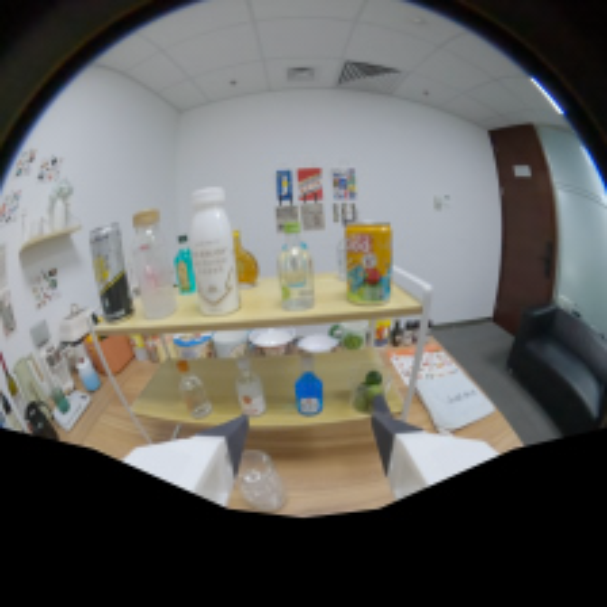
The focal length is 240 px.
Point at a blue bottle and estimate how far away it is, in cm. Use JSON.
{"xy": [307, 388], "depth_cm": 31.1}
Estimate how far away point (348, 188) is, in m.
1.862
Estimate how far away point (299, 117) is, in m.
1.617
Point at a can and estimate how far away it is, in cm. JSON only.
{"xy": [367, 242], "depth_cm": 23.8}
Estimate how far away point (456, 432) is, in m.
0.391
